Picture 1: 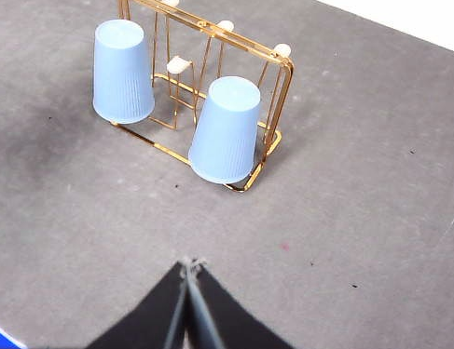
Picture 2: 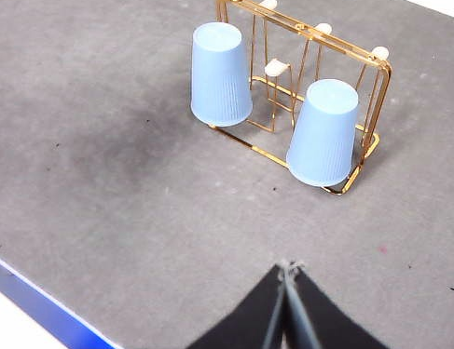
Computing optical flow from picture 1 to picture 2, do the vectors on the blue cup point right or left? Right.
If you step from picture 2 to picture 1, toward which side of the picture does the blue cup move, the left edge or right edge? Left edge.
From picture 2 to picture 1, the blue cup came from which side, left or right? Right.
